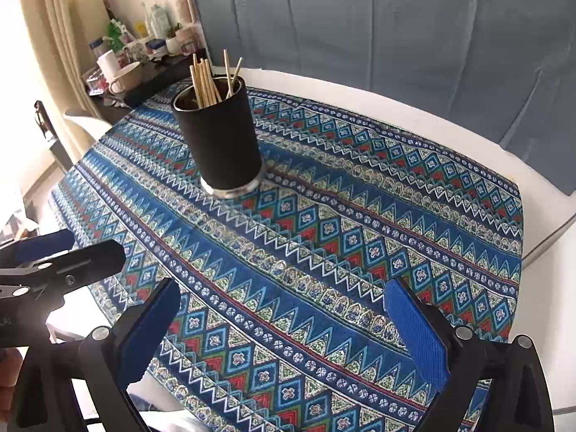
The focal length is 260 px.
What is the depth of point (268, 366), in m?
0.256
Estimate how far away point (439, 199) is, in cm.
35.9
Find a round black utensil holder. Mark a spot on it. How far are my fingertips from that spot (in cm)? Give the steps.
Where the fingertips would meet: pixel (280, 279), depth ≈ 12.9 cm
Round black utensil holder: pixel (220, 137), depth ≈ 32.6 cm
Ahead = object depth - fingertip depth = 32.6 - 12.9 = 19.7 cm
Right of the fingertips ≈ -7.8 cm
Down from the fingertips ≈ -13.1 cm
Straight-line distance = √(ahead² + right² + down²) = √(19.7² + (-7.8)² + (-13.1)²) = 24.9 cm
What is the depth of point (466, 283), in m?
0.273
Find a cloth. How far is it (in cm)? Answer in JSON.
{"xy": [280, 341], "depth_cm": 27.3}
